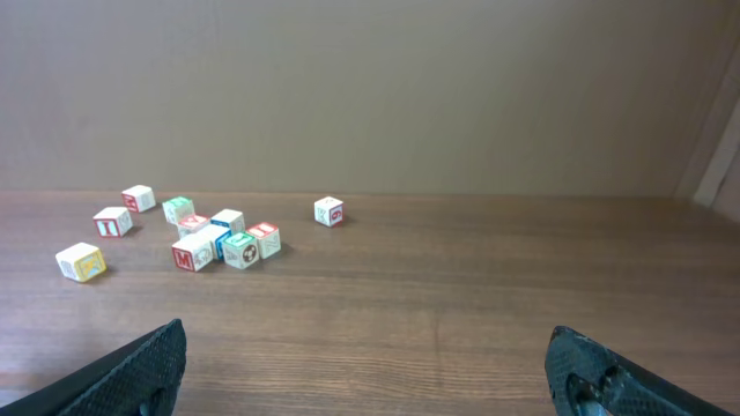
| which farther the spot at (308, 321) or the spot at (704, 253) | the spot at (704, 253) |
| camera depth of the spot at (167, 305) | 0.38 metres |
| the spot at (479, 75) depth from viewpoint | 0.56 metres |
